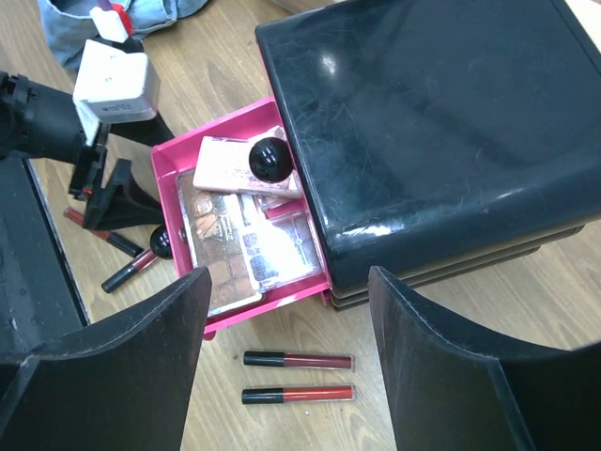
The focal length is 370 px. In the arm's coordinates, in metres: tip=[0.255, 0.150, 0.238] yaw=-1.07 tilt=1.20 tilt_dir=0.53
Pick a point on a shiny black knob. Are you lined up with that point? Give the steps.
Shiny black knob: at (269, 160)
Spot straight below the gripper: (310, 321)
Error right in the image: about -0.019 m
Error up in the image: about 0.089 m
Image right, in the arm's axes = (cos(yaw), sin(yaw)) = (cos(-1.07), sin(-1.07)) = (0.480, -0.877)
Image up, in the arm's axes = (-sin(yaw), cos(yaw)) = (0.877, 0.480)
Move = error right * image right + error up * image up = -0.019 * (0.480, -0.877) + 0.089 * (0.877, 0.480) = (0.069, 0.059) m
Target = tip + move = (0.255, 0.150) + (0.069, 0.059) = (0.324, 0.209) m
Length of the move = sqrt(0.069^2 + 0.059^2) = 0.091 m
Lined up (within 0.02 m)? 0.091 >= 0.02, so no
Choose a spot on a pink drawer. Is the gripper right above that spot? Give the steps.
Pink drawer: at (174, 157)
Spot straight below the gripper: (310, 321)
Error right in the image: about -0.121 m
Error up in the image: about 0.143 m
Image right, in the arm's axes = (cos(yaw), sin(yaw)) = (cos(-1.07), sin(-1.07)) = (0.480, -0.877)
Image up, in the arm's axes = (-sin(yaw), cos(yaw)) = (0.877, 0.480)
Move = error right * image right + error up * image up = -0.121 * (0.480, -0.877) + 0.143 * (0.877, 0.480) = (0.067, 0.175) m
Target = tip + move = (0.255, 0.150) + (0.067, 0.175) = (0.322, 0.325) m
Length of the move = sqrt(0.067^2 + 0.175^2) = 0.187 m
Lined up (within 0.02 m)? 0.187 >= 0.02, so no
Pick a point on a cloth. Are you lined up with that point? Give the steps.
Cloth: at (68, 25)
Spot straight below the gripper: (310, 321)
Error right in the image: about -0.258 m
Error up in the image: about 0.311 m
Image right, in the arm's axes = (cos(yaw), sin(yaw)) = (cos(-1.07), sin(-1.07)) = (0.480, -0.877)
Image up, in the arm's axes = (-sin(yaw), cos(yaw)) = (0.877, 0.480)
Move = error right * image right + error up * image up = -0.258 * (0.480, -0.877) + 0.311 * (0.877, 0.480) = (0.149, 0.376) m
Target = tip + move = (0.255, 0.150) + (0.149, 0.376) = (0.404, 0.526) m
Length of the move = sqrt(0.149^2 + 0.376^2) = 0.404 m
Lined up (within 0.02 m)? 0.404 >= 0.02, so no
